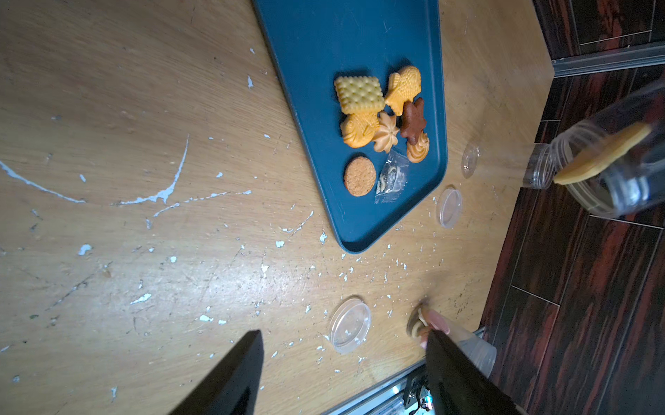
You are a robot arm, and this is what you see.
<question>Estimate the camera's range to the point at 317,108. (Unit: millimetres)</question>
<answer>Around 221 millimetres.</answer>
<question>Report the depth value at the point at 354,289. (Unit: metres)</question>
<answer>Its depth is about 0.313 metres.</answer>
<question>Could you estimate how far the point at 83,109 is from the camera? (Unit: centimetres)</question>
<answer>Roughly 13.8 centimetres.</answer>
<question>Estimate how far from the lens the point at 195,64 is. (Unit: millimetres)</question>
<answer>Roughly 164 millimetres.</answer>
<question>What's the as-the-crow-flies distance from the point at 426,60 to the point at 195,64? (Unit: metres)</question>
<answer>roughly 0.265 metres</answer>
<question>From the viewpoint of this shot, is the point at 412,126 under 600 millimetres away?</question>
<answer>yes</answer>
